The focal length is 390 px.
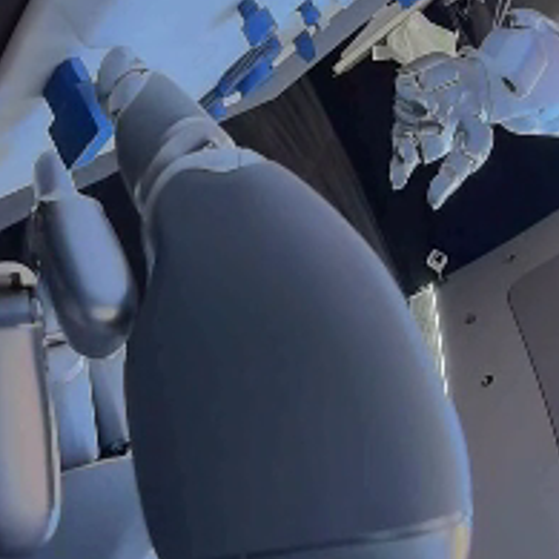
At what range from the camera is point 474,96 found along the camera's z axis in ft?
1.218

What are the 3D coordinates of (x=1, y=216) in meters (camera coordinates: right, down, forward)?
(-0.182, -0.031, 0.209)

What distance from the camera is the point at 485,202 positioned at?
9.449 feet

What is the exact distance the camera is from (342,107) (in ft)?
9.074

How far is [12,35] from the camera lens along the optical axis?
0.080 metres

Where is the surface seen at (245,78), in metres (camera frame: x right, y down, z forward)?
(-0.022, -0.124, 0.286)

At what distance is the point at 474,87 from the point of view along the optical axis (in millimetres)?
371

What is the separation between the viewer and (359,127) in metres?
2.800

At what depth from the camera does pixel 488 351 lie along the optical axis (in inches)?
90.27

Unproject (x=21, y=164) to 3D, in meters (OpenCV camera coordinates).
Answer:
(-0.120, -0.043, 0.151)

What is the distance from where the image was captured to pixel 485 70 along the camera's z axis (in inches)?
14.61

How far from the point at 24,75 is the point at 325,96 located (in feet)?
9.424

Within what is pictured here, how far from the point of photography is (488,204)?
9.456ft

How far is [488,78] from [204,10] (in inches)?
14.25

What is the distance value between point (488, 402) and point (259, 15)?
2.308 m
